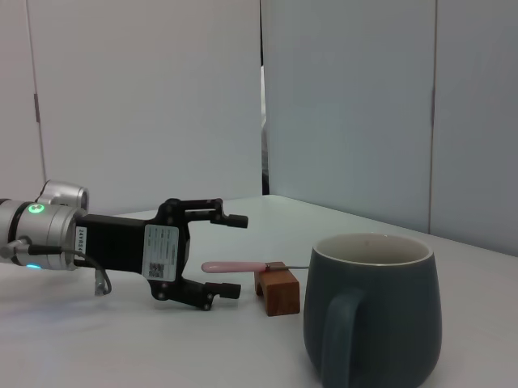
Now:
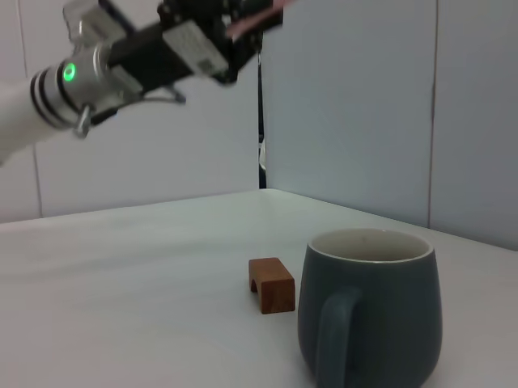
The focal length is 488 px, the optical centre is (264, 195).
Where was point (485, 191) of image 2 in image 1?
[484, 198]
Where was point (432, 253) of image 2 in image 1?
[432, 256]
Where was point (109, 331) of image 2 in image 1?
[120, 332]
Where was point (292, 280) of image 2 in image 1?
[297, 283]
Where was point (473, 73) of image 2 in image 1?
[472, 82]
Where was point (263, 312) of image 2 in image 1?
[269, 314]
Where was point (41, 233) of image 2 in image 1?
hidden
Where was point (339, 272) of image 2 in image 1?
[343, 274]
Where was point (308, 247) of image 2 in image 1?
[313, 251]
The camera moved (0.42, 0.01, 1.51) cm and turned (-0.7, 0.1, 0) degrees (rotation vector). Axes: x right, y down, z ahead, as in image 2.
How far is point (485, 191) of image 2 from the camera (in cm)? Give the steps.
In image 1: (484, 198)
Lens distortion: small
With the camera's turn undone = (484, 198) rotated by (0.7, -0.1, 0) degrees = (483, 192)
Parallax in x = 483 - 485 = -2 px, too small to triangulate
Depth by eye: about 60.0 cm
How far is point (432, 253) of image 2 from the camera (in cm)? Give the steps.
In image 1: (432, 256)
Lens distortion: small
With the camera's turn undone = (432, 256) rotated by (0.7, -0.1, 0) degrees = (431, 250)
Parallax in y = 250 - 253 = -3 px, too small to triangulate
Depth by eye: about 28.4 cm
